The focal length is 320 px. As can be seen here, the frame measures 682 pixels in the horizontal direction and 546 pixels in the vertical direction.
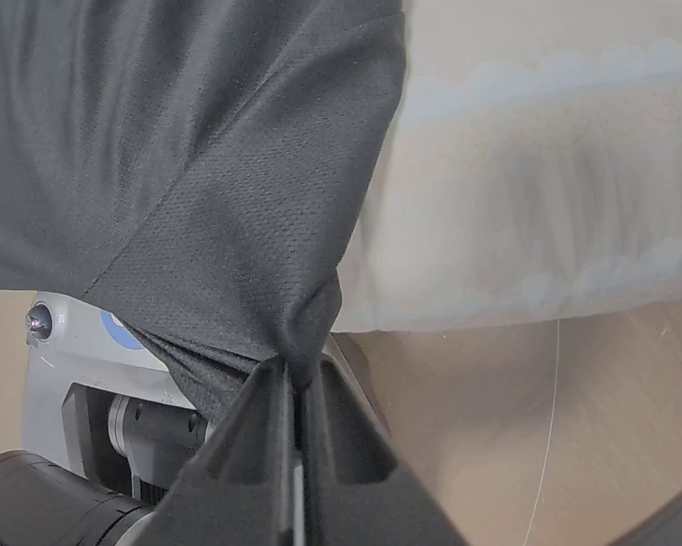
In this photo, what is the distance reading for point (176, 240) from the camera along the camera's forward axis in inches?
4.29

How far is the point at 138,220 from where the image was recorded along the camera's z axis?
112 millimetres

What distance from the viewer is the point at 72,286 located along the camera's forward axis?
12.8cm

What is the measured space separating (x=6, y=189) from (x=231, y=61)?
0.530 ft

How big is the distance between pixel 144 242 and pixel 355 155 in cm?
8.6

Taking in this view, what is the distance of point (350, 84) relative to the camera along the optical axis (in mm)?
101

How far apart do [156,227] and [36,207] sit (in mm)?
92

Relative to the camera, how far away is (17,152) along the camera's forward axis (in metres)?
0.123

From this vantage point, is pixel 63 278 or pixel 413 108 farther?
pixel 63 278

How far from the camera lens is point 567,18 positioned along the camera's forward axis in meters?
0.095

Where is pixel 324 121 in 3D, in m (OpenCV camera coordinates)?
(-0.004, -0.050, 0.101)

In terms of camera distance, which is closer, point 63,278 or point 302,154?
point 302,154

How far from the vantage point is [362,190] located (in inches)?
4.19

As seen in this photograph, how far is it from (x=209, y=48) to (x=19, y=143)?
0.454ft

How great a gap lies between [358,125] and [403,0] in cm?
6.3

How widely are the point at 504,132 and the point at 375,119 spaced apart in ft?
0.152

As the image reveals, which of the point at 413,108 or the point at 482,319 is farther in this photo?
the point at 482,319

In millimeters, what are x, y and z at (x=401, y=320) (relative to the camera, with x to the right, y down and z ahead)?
(23, 18, 129)

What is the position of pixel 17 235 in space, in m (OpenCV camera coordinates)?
(-0.177, -0.009, 0.127)

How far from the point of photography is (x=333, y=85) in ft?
0.328

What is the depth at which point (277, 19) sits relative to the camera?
0.104 m
